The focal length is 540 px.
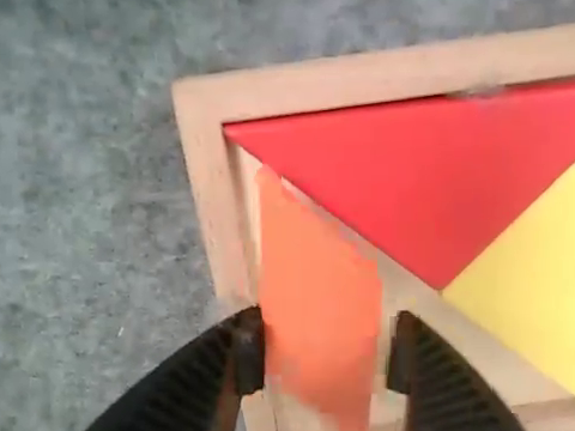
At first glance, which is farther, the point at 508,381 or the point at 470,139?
the point at 508,381

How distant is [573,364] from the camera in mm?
167

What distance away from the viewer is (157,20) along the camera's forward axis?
126mm

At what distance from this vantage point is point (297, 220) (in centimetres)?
13.7

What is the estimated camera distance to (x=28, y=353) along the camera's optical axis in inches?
6.14

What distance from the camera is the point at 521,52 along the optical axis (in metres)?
0.129

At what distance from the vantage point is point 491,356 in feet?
0.541

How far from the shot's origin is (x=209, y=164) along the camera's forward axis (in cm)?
13.5

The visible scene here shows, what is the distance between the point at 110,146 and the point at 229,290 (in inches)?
1.88

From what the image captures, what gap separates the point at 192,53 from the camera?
130 mm

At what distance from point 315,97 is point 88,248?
0.236ft

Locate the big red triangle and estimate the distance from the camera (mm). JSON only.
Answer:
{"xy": [446, 168], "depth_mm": 137}

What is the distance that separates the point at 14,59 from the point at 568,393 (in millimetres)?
185

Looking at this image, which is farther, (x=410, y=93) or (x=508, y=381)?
(x=508, y=381)

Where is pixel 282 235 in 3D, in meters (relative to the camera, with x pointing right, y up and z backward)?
(-0.001, -0.005, -0.140)

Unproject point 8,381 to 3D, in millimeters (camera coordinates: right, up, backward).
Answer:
(-81, -48, -159)

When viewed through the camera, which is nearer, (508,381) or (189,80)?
(189,80)

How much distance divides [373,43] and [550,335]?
101mm
